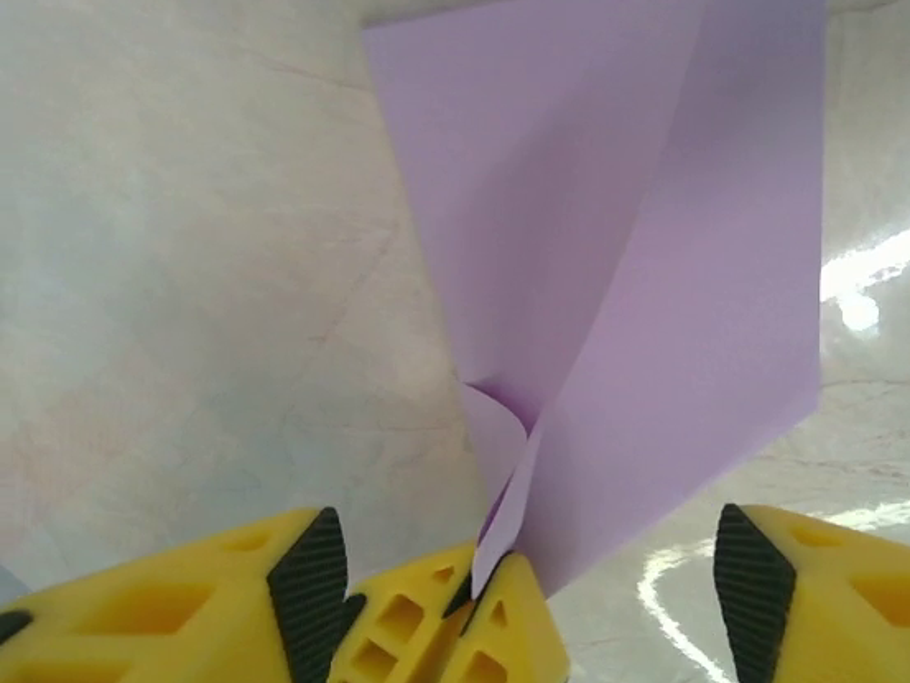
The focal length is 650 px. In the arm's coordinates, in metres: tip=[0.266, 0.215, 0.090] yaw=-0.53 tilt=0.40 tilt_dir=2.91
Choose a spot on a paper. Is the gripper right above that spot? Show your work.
Paper: pixel (609, 144)
Spot straight below the gripper: (648, 278)
Offset right in the picture ≈ -0.011 m
Offset up in the picture ≈ 0.032 m
Picture right, in the arm's axes = (cos(yaw), sin(yaw)) = (cos(-0.53), sin(-0.53)) = (0.863, -0.506)
Picture up, in the arm's axes = (-sin(yaw), cos(yaw)) = (0.506, 0.863)
Move = offset right × picture right + offset up × picture up = -0.011 × (0.863, -0.506) + 0.032 × (0.506, 0.863) = (0.007, 0.033) m
New position = tip + move = (0.266, 0.215) + (0.007, 0.033) = (0.273, 0.248) m
Distance to move = √(0.007² + 0.033²) = 0.034 m
Lined up (within 0.02 m)? 0.034 ≥ 0.02, so no
